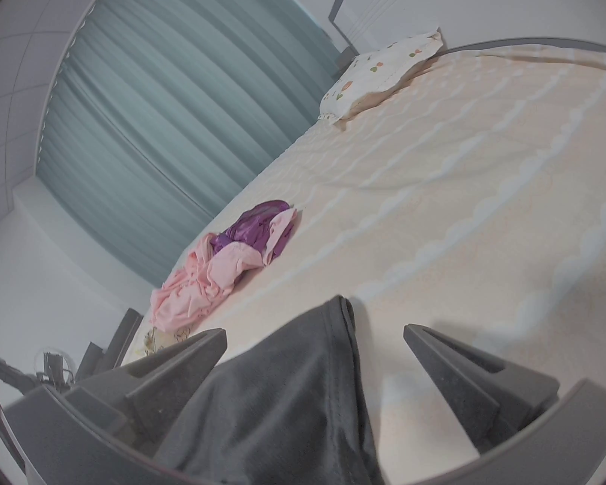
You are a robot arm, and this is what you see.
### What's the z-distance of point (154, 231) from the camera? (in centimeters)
about 182 cm

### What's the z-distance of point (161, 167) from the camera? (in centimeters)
about 143 cm

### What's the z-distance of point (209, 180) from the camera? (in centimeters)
about 154 cm

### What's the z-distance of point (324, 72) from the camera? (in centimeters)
about 110 cm

